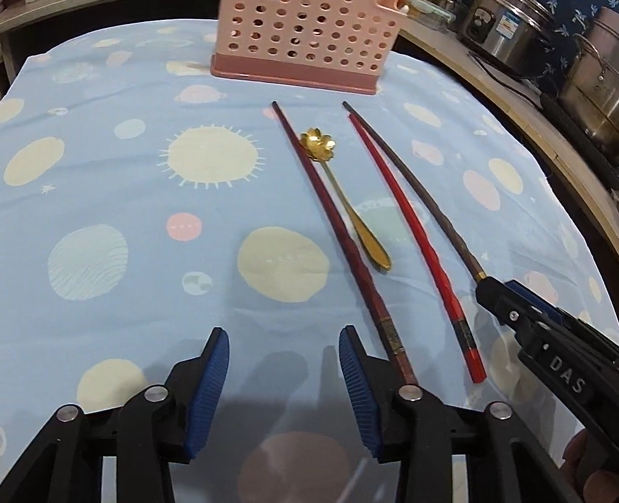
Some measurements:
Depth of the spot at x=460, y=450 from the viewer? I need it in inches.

About 2.5 in from the camera.

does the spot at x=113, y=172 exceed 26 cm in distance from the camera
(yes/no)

no

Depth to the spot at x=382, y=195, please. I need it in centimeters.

I'd say 21.5 cm.

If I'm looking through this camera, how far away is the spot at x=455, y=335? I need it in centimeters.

16.5 cm or so.

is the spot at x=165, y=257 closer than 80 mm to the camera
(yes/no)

no

